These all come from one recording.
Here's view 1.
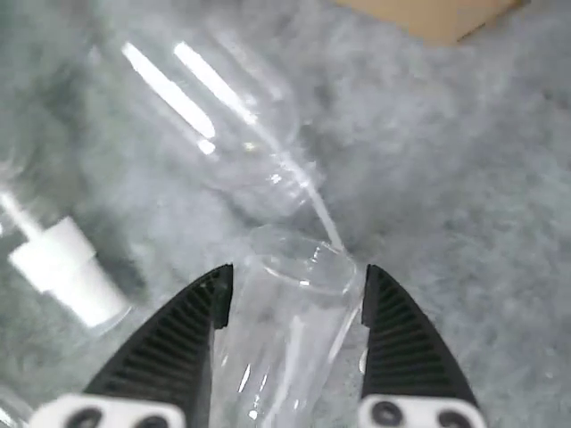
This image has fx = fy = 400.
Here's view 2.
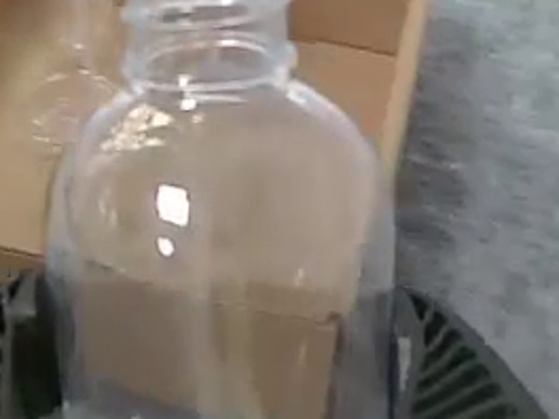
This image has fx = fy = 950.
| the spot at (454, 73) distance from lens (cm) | 38.1 |
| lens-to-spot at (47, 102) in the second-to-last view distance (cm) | 15.2 |
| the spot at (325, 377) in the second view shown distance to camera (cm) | 12.6 |
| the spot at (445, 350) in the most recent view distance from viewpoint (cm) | 11.7 |
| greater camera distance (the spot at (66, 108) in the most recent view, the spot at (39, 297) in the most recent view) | spot at (66, 108) in the most recent view |
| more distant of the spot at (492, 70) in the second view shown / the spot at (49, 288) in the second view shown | spot at (492, 70) in the second view shown |
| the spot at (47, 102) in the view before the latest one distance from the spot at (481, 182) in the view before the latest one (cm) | 16.8 |
